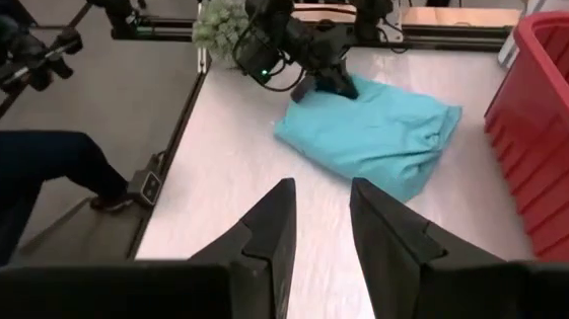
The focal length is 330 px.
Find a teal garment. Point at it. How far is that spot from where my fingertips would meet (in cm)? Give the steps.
Where the fingertips would meet: pixel (324, 195), depth ≈ 10.9 cm
Teal garment: pixel (375, 137), depth ≈ 52.2 cm
Ahead = object depth − fingertip depth = 52.2 − 10.9 = 41.3 cm
Right of the fingertips ≈ 12.2 cm
Down from the fingertips ≈ -2.2 cm
Distance = √(ahead² + right² + down²) = √(41.3² + 12.2² + (-2.2)²) = 43.1 cm
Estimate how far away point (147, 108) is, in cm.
204.1
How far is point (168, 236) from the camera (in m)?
0.542
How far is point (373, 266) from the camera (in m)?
0.084
